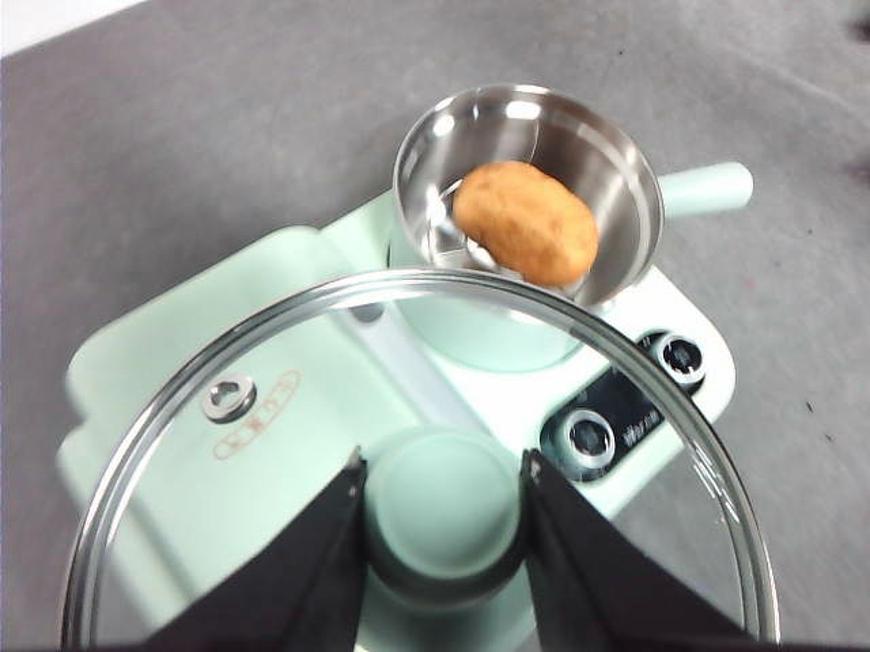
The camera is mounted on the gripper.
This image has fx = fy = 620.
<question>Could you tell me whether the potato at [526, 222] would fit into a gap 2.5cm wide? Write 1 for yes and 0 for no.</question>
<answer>0</answer>
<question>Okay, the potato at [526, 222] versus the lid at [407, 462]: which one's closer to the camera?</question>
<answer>The lid</answer>
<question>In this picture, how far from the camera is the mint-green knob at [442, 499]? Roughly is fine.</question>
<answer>10cm</answer>
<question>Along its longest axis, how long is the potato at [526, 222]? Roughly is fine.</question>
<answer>9cm</answer>
